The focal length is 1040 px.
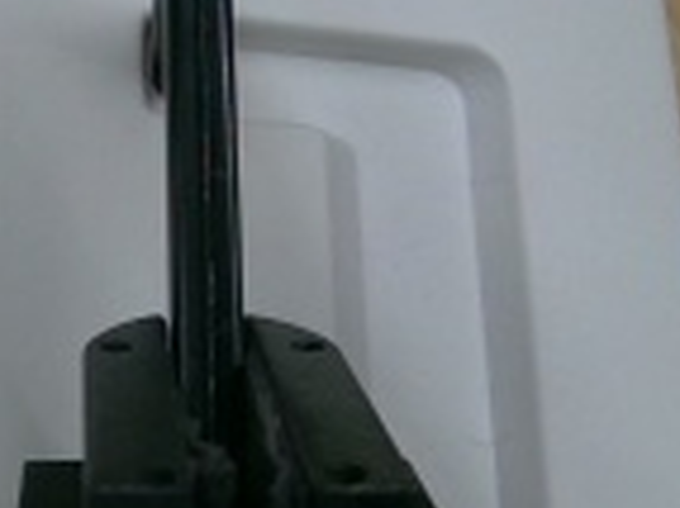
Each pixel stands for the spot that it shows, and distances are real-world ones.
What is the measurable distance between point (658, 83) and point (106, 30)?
9.7cm

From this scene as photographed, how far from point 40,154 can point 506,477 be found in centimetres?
8.8

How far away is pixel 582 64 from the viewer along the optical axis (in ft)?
0.633

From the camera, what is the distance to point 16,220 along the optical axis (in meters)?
0.146

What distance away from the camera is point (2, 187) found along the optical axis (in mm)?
147

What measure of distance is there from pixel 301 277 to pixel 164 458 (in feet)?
0.296

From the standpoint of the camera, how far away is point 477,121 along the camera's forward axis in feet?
0.614

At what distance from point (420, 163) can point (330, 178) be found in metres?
0.017

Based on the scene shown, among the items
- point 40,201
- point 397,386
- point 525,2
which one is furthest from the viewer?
point 525,2

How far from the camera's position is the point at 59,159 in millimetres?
152

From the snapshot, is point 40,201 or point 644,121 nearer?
point 40,201

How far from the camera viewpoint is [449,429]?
0.556 feet

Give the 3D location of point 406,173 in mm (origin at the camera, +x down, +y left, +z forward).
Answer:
(-13, -10, 181)

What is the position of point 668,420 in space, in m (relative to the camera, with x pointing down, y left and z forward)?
(0.027, -0.050, 0.177)

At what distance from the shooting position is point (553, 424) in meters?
0.168

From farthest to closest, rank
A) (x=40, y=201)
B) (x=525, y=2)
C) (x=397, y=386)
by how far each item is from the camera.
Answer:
(x=525, y=2)
(x=397, y=386)
(x=40, y=201)

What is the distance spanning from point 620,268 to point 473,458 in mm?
41

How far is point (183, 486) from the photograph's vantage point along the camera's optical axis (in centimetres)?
7.7

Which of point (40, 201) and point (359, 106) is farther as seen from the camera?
point (359, 106)

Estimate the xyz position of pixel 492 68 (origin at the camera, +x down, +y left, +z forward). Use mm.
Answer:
(-31, -24, 187)

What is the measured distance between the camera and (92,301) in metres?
0.145
